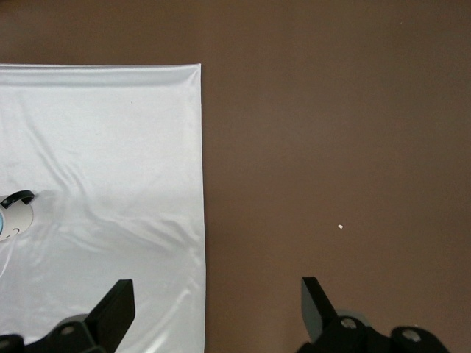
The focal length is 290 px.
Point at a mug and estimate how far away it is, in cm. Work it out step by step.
Position in the image: (16, 216)
Edge pixels: (17, 192), (17, 234)
Size in pixels = 234 - 192 = 42 px
True size ≈ 8.6 cm
Distance from the camera = focal length * true size / size in pixels = 290 * 8.6 / 42 = 59.4 cm
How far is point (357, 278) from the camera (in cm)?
64.3
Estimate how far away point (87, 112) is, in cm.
60.2
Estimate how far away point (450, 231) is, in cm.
63.7
